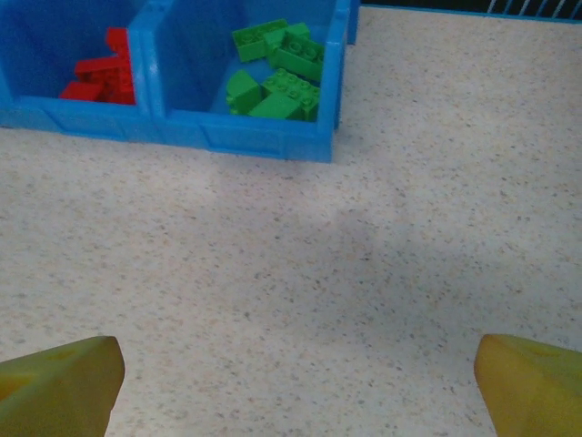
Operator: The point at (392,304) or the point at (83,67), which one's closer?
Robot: The point at (392,304), it seems.
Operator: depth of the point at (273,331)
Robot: 26.0 cm, roughly.
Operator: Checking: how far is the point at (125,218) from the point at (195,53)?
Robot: Straight line: 16.4 cm.
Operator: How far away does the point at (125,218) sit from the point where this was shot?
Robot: It's about 31.9 cm away.
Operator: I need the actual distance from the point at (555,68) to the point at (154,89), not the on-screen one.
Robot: Around 40.1 cm.
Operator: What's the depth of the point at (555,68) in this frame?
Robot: Its depth is about 37.1 cm.
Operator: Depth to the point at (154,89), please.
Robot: Roughly 28.5 cm from the viewpoint.
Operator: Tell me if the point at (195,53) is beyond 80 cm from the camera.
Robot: No
